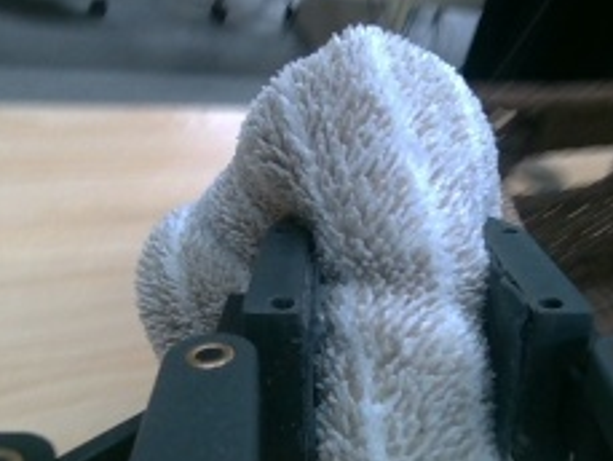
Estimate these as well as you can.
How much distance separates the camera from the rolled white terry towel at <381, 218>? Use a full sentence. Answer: From the lens, the rolled white terry towel at <381, 218> is about 8.9 centimetres away.
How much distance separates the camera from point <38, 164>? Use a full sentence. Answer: From the lens, point <38, 164> is about 30.0 centimetres away.
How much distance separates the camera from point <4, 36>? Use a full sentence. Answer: From the lens, point <4, 36> is about 149.5 centimetres away.
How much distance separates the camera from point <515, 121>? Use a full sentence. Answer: From the lens, point <515, 121> is about 22.2 centimetres away.
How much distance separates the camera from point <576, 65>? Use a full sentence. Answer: From the lens, point <576, 65> is about 134.3 centimetres away.
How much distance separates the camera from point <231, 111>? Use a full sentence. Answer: From the lens, point <231, 111> is about 39.0 centimetres away.
